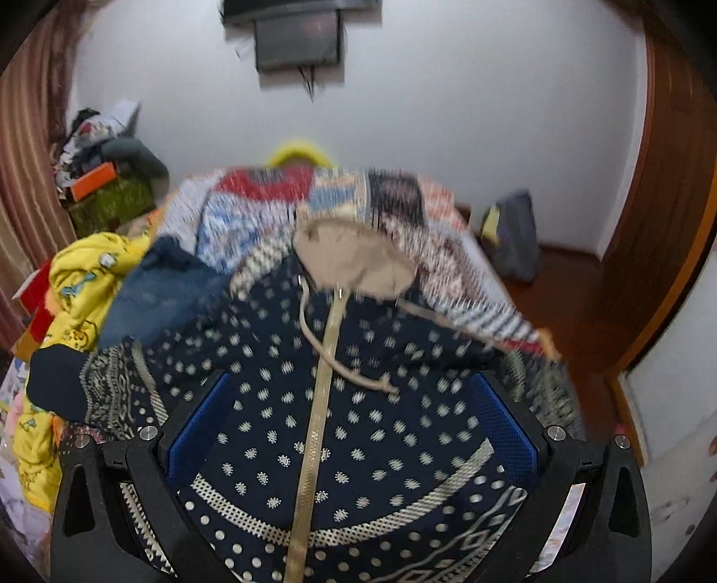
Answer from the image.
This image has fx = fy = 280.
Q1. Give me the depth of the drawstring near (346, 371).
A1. Around 26.4 centimeters.

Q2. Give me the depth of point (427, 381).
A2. Around 27.0 centimeters.

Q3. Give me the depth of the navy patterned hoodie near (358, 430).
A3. Around 23.4 centimeters.

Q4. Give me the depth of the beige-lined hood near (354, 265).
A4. Around 35.7 centimeters.

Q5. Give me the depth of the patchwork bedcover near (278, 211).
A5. Around 60.7 centimeters.

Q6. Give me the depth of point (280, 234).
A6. Around 52.8 centimeters.

